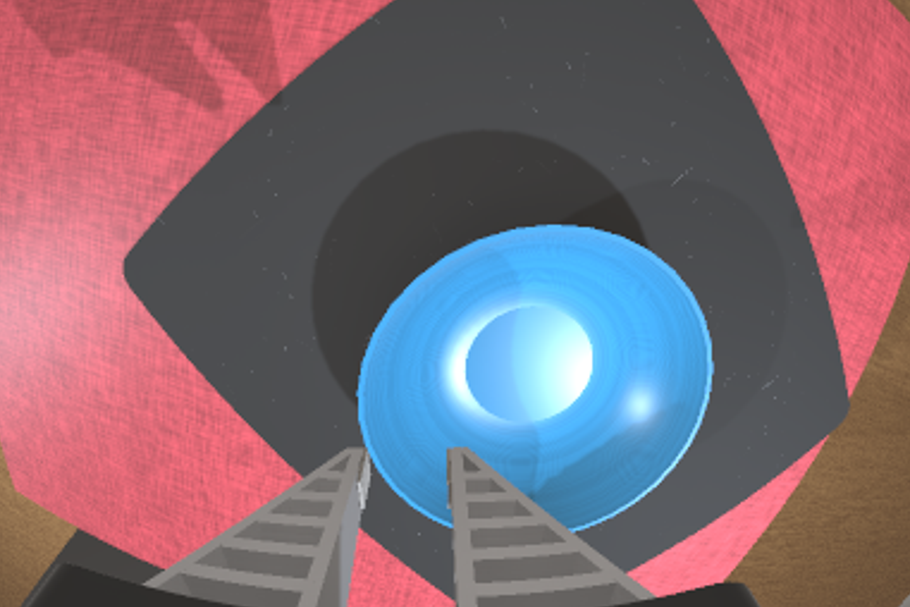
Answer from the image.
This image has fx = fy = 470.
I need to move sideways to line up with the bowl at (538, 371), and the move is 7 centimetres to the right.
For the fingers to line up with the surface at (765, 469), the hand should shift 28 centimetres to the right.
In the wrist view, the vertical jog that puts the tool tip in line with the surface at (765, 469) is 14 centimetres down.
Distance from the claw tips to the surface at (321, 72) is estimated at 20 centimetres.
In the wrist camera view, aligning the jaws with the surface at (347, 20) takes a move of 4 centimetres to the left and 16 centimetres up.
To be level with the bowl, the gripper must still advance 14 centimetres.
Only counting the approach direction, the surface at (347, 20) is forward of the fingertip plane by 14 centimetres.
